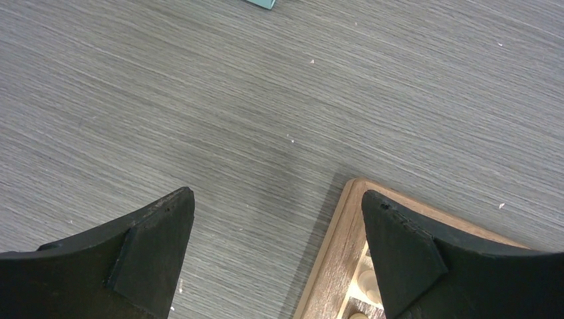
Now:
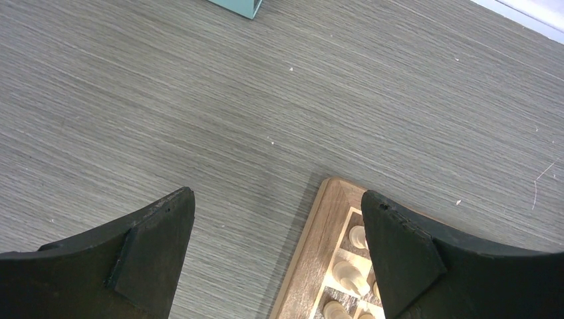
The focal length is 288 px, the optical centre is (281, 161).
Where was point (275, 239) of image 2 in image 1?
[296, 244]
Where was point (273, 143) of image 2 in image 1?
[293, 141]
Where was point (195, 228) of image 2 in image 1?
[212, 231]
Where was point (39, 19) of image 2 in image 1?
[57, 19]
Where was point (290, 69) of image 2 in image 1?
[312, 61]
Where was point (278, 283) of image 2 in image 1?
[299, 291]
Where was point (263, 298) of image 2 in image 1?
[282, 306]
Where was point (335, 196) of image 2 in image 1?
[361, 199]
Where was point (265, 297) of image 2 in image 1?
[285, 305]
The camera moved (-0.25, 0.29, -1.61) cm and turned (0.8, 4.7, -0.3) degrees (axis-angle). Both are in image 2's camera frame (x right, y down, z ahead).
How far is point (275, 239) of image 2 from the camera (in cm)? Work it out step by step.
Match in image 1: (296, 244)
Lens distortion: small
With the camera's turn undone = (296, 244) rotated by (-0.8, -4.7, 0.3) degrees = (272, 248)
Disparity in y = 248 - 239 = 9 px, too small to triangulate
Depth by eye: about 24.5 cm
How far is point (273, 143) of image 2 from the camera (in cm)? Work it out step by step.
Match in image 1: (293, 141)
Lens distortion: small
With the camera's turn undone = (293, 141) rotated by (-0.8, -4.7, 0.3) degrees = (269, 145)
Disparity in x = 269 - 273 = -4 px, too small to triangulate
Depth by eye: about 25.5 cm
